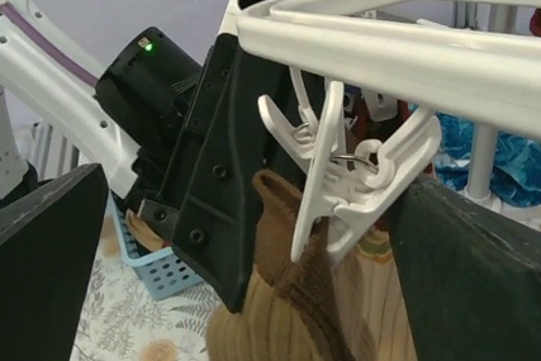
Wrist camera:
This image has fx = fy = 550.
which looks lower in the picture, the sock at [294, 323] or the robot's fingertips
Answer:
In the picture, the sock at [294, 323] appears lower than the robot's fingertips.
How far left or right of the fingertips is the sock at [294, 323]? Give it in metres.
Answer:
Measured left/right from the fingertips, the sock at [294, 323] sits 0.017m to the right.
